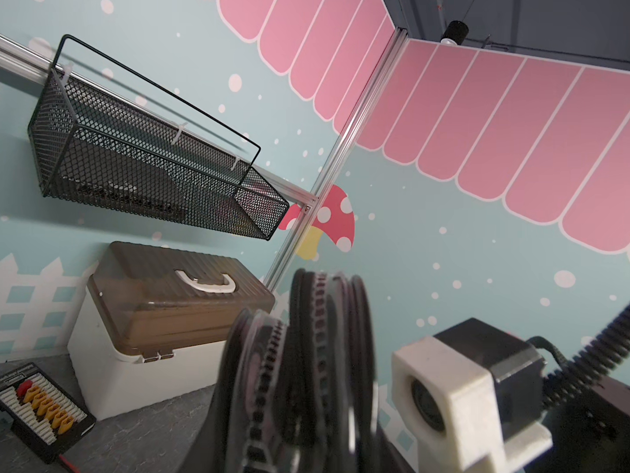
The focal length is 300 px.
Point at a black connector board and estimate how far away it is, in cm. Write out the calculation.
Position in the image: (51, 424)
Edge pixels: (3, 374), (73, 443)
Size in the image = sqrt((73 - 3)^2 + (443 - 374)^2) = 98 px
Actual size ≈ 14.3 cm
Depth = focal length * actual size / size in the image = 300 * 14.3 / 98 = 43.8 cm
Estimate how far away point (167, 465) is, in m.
0.460
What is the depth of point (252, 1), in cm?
54.0
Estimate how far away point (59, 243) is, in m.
0.489
